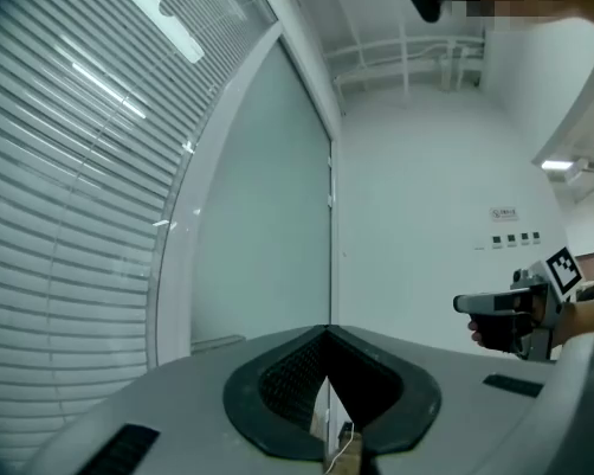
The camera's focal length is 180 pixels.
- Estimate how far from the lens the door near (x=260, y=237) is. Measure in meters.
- About 0.550 m.
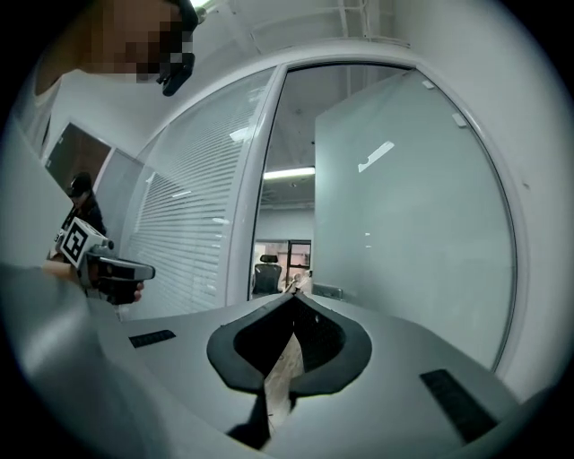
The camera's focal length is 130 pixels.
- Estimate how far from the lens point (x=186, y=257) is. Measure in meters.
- About 0.375 m.
